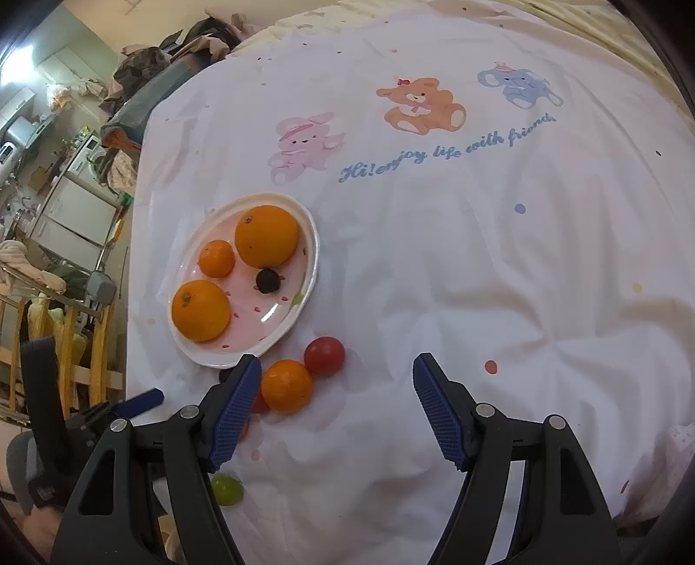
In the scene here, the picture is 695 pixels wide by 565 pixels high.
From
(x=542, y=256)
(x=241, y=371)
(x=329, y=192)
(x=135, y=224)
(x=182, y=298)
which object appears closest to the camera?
(x=241, y=371)

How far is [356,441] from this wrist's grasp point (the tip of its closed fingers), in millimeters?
80

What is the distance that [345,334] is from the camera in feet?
0.700

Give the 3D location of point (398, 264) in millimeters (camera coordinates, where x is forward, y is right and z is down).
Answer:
(214, 50, -20)

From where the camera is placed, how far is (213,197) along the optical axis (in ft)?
1.150

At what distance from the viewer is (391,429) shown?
162 millimetres

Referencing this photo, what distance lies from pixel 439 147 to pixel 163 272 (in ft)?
1.254

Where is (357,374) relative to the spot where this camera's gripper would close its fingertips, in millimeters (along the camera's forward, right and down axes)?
(68, 14, 29)

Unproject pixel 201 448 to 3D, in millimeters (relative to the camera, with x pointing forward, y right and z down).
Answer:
(61, -40, 47)

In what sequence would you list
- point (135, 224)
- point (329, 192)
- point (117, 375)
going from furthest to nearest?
point (117, 375)
point (135, 224)
point (329, 192)

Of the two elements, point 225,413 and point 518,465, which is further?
point 518,465

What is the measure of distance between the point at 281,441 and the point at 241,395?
0.129 meters

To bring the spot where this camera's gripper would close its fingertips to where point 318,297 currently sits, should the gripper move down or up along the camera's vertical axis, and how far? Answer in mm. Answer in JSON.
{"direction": "up", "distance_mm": 29}

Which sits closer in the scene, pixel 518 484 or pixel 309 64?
pixel 518 484

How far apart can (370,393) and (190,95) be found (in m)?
0.725

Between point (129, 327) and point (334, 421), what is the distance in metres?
0.321

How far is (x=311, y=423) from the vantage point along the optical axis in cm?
19.2

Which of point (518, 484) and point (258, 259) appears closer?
point (518, 484)

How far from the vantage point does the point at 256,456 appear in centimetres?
18.8

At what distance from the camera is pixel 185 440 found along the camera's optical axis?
6.0 cm

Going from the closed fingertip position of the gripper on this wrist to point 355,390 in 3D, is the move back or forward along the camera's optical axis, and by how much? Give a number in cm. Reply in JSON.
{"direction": "forward", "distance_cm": 6.4}

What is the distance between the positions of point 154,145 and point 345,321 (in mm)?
528

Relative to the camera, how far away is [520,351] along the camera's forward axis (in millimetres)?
154

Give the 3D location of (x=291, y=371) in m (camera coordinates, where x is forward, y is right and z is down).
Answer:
(0.193, -0.034, 0.062)

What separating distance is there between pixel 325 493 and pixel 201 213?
37.7 centimetres

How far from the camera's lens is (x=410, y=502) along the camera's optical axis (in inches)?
5.40

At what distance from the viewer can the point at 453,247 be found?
20.2 cm
